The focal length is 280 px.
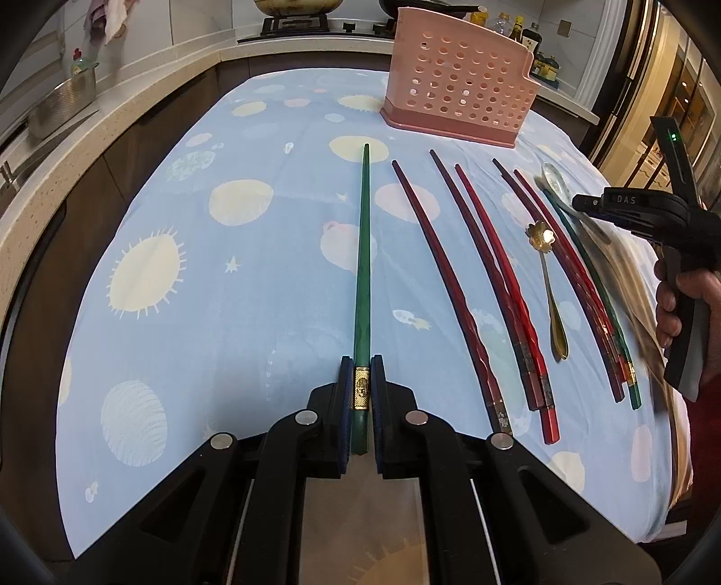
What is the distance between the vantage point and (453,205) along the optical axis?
0.198 metres

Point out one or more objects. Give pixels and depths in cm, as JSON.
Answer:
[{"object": "pink perforated holder", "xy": [454, 77], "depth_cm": 21.3}, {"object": "green chopstick", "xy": [364, 252], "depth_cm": 16.2}, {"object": "gold spoon", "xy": [546, 279], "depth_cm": 17.1}]

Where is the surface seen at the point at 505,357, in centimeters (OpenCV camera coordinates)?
(7.9, 3.6, 13.5)

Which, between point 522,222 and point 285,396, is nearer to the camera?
point 285,396

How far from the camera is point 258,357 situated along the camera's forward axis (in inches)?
4.87

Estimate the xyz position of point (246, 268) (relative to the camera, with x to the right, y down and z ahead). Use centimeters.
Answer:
(-6.5, -1.4, 14.9)

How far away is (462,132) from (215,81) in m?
0.666

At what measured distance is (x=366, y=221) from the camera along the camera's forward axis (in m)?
0.175

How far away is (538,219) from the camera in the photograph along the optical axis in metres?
0.204

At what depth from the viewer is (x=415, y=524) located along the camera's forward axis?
0.287ft

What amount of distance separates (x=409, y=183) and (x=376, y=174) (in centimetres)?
2.8

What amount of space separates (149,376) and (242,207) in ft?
0.411

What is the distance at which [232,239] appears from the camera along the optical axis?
6.26 inches

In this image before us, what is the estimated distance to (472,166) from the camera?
240 mm

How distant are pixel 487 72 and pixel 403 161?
0.508 feet

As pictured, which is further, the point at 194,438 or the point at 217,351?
the point at 217,351

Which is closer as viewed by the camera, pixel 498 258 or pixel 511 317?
pixel 511 317

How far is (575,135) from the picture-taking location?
70.4 centimetres
